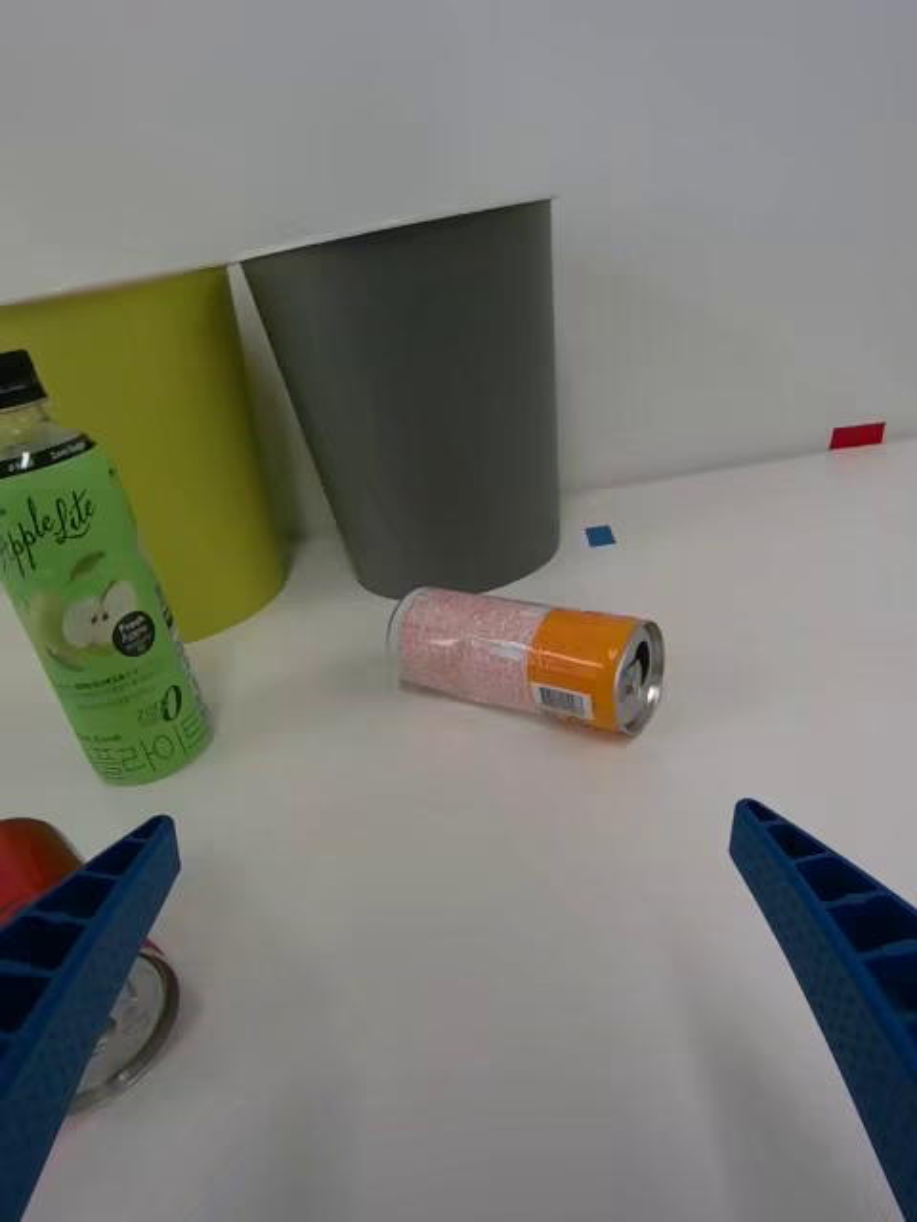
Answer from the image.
Operator: What size is the pink can located at x=526, y=659 along its longest edge (mm)? Just the number.
Robot: 140
Operator: how wide would u say the pink can located at x=526, y=659 is
Report lengths in mm. Just the number.
Robot: 52
Operator: For the log: distance between the red can located at x=31, y=863 and the green bottle located at x=98, y=602 (mm)? Just the number.
Robot: 117
Operator: Nearer to camera: the green bottle, or the red can located at x=31, y=863?
Robot: red can
